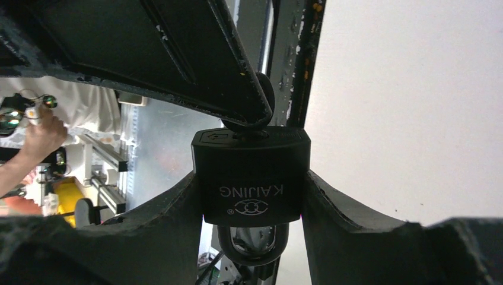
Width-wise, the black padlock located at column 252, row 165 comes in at 5.2 centimetres.
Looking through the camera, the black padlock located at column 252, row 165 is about 11.5 centimetres away.
